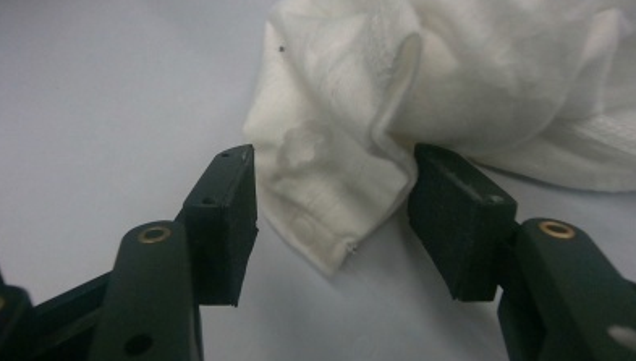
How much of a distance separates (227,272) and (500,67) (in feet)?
0.254

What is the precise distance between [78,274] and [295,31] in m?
0.133

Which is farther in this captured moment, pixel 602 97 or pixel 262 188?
pixel 262 188

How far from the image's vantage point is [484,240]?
7.6 cm

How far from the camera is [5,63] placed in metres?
0.204

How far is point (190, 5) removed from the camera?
6.99 inches

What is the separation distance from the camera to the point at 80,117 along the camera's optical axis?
0.570 ft

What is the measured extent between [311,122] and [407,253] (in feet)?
0.173

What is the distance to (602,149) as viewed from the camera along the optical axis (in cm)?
8.8

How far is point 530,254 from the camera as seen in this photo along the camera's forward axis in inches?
2.68

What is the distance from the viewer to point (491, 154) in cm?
9.7

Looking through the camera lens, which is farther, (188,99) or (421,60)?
(188,99)

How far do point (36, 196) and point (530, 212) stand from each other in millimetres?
206

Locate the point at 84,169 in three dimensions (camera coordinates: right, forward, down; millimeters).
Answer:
(-110, 162, -5)

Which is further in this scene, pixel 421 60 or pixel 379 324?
pixel 379 324

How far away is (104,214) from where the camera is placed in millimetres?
151

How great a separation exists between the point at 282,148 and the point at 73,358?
0.250ft

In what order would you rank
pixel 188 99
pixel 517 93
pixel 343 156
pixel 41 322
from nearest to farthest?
pixel 41 322 < pixel 517 93 < pixel 343 156 < pixel 188 99

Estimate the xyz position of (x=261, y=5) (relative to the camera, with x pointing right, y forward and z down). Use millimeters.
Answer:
(-27, 165, -83)

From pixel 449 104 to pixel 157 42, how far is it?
6.00 inches

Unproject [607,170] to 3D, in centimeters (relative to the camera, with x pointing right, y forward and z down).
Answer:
(7.2, 8.9, -0.2)

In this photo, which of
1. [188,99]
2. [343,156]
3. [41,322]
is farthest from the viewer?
[188,99]

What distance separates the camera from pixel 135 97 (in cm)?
16.8
